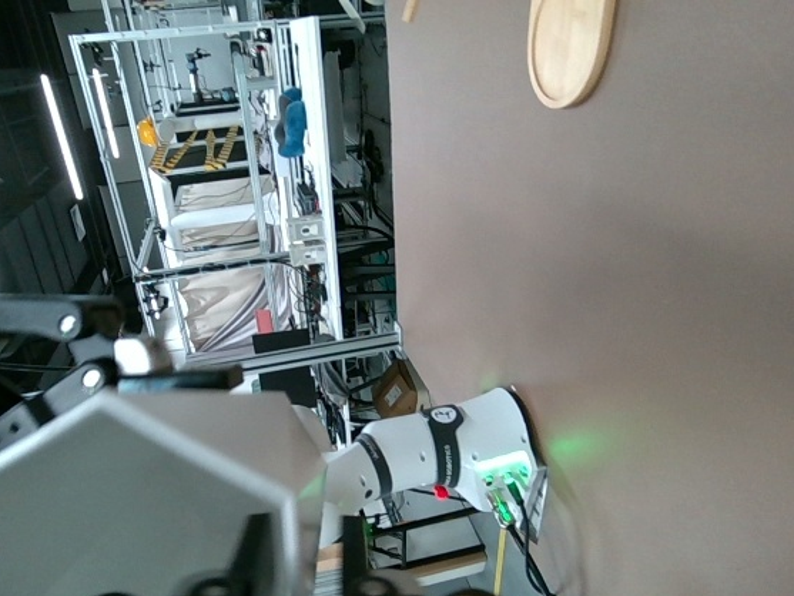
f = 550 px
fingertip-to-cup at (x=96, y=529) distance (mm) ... 58
